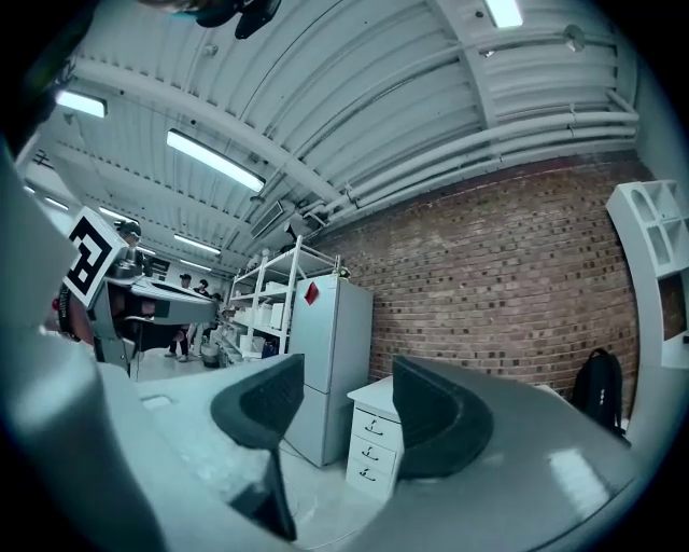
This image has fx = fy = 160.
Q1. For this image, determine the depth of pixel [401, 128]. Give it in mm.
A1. The depth is 1312 mm.

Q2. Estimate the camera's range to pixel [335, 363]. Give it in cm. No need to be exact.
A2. Depth: 109 cm.

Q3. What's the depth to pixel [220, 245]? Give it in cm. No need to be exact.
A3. The depth is 455 cm.

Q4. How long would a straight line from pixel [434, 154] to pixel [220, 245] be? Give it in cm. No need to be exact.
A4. That's roughly 585 cm.

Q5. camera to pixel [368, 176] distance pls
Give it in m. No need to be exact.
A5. Its depth is about 1.98 m.

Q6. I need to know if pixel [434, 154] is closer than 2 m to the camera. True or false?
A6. true

